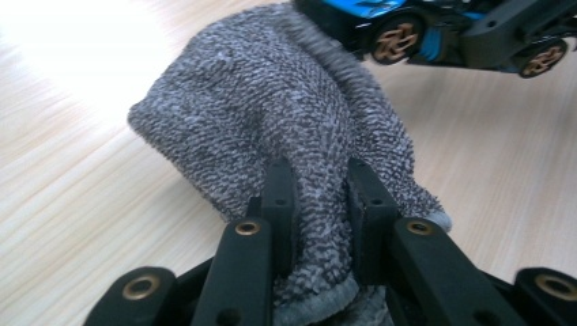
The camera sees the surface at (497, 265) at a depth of 6.1 inches.
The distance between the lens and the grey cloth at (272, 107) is 3.9 inches.
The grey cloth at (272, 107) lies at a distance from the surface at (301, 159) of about 0.8 inches.
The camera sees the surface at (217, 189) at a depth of 3.8 inches.
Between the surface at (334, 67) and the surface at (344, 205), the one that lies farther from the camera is the surface at (334, 67).
